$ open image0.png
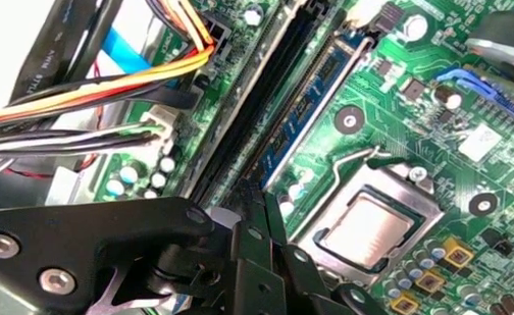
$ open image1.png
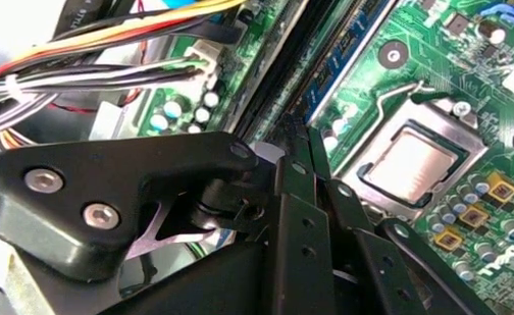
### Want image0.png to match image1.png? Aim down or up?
Down.

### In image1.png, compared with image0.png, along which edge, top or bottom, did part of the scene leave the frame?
Top.

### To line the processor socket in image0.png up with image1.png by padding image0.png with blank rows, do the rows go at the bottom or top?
Bottom.

